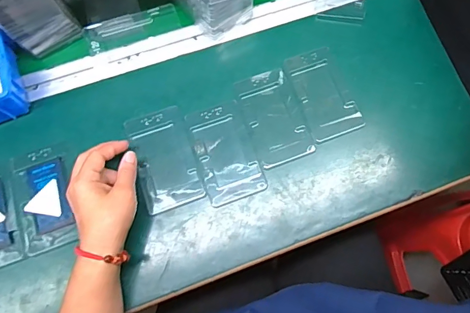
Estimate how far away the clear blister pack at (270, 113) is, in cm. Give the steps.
Edges: (256, 74), (290, 161)
Real span ≈ 12.6 cm
Span in the image = √((290 - 256)² + (161 - 74)²) = 93 px
Focal length ≈ 400 px
Depth = focal length · real span / span in the image = 400 · 12.6 / 93 = 54.2 cm
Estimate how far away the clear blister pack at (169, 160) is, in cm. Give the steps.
Edges: (148, 114), (177, 207)
Real span ≈ 12.6 cm
Span in the image = √((177 - 148)² + (207 - 114)²) = 97 px
Depth = focal length · real span / span in the image = 400 · 12.6 / 97 = 52.0 cm
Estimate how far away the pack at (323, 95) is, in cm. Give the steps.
Edges: (304, 52), (341, 135)
Real span ≈ 12.6 cm
Span in the image = √((341 - 304)² + (135 - 52)²) = 91 px
Depth = focal length · real span / span in the image = 400 · 12.6 / 91 = 55.4 cm
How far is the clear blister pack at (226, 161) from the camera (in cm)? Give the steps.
Edges: (208, 109), (240, 199)
Real span ≈ 12.5 cm
Span in the image = √((240 - 208)² + (199 - 109)²) = 96 px
Depth = focal length · real span / span in the image = 400 · 12.5 / 96 = 52.1 cm
